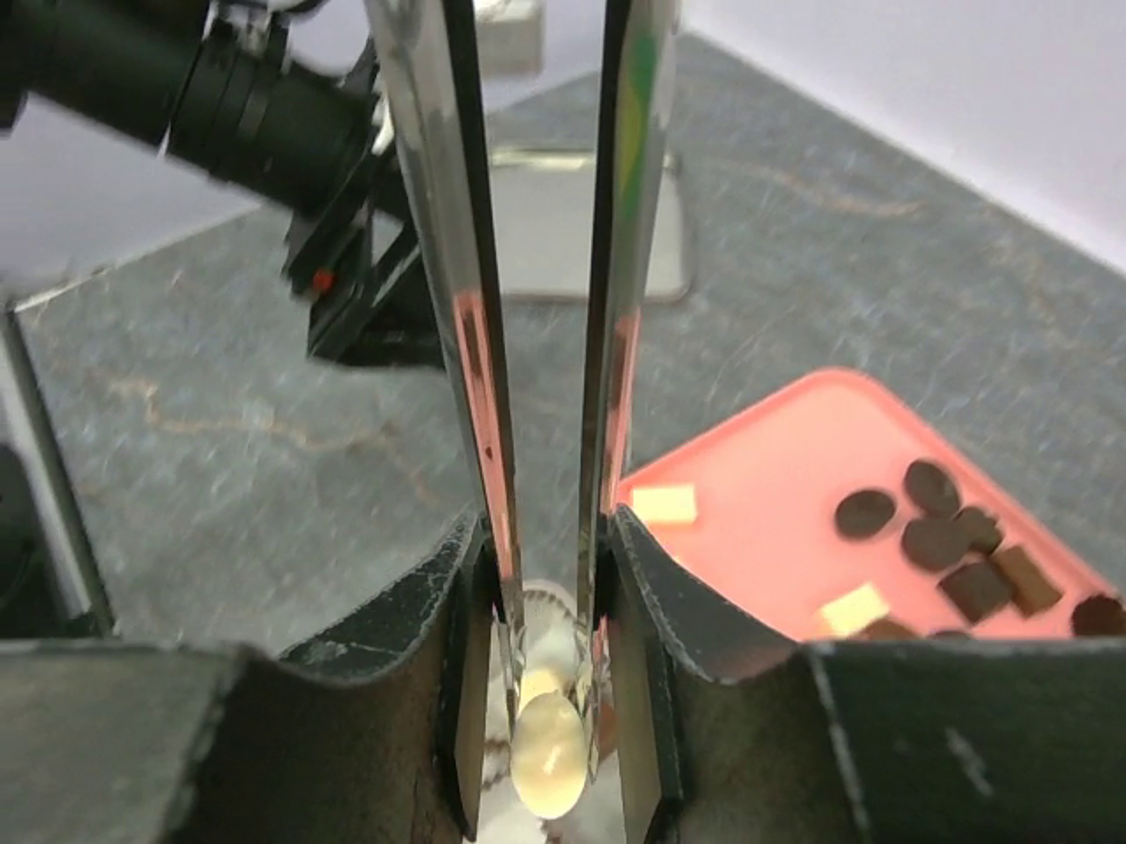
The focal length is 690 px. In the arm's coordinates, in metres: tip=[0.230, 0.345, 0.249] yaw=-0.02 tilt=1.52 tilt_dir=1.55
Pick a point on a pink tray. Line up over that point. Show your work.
Pink tray: at (771, 473)
Spot straight below the gripper: (566, 758)
Gap right in the picture ≈ 0.127 m
Gap up in the picture ≈ 0.157 m
Picture right, in the arm's axes = (cos(yaw), sin(yaw)) = (cos(-0.02), sin(-0.02)) = (1.000, -0.020)
Picture up, in the arm's axes = (-sin(yaw), cos(yaw)) = (0.020, 1.000)
Move = gap right × picture right + gap up × picture up = 0.127 × (1.000, -0.020) + 0.157 × (0.020, 1.000) = (0.130, 0.154) m
New position = tip + move = (0.230, 0.345) + (0.130, 0.154) = (0.360, 0.499) m
Distance to move = √(0.130² + 0.154²) = 0.202 m
Already lined up (within 0.02 m)? 0.202 ≥ 0.02, so no
